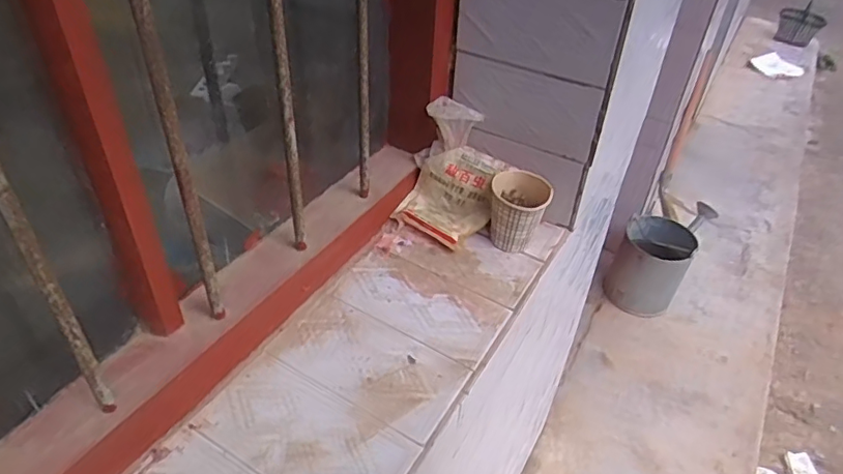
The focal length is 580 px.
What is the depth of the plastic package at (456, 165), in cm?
72.2
